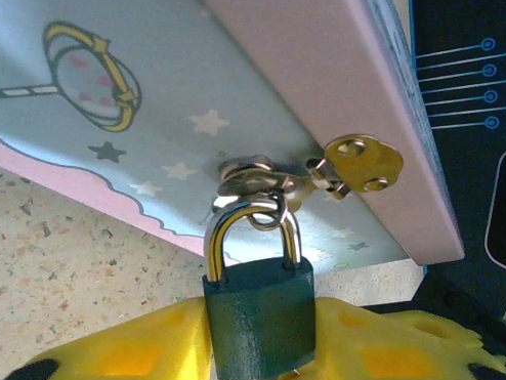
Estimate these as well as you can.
How wide does the padlock seen at 258,301 measure?
[A] 4.1 cm
[B] 2.4 cm
Answer: [B] 2.4 cm
Can you estimate how long the padlock seen at 258,301 is?
[A] 3.8 cm
[B] 6.7 cm
Answer: [A] 3.8 cm
I want to know how far the padlock seen at 258,301 is from the camera.
[A] 17.6 cm
[B] 8.1 cm
[C] 3.8 cm
[D] 37.9 cm
Answer: [B] 8.1 cm
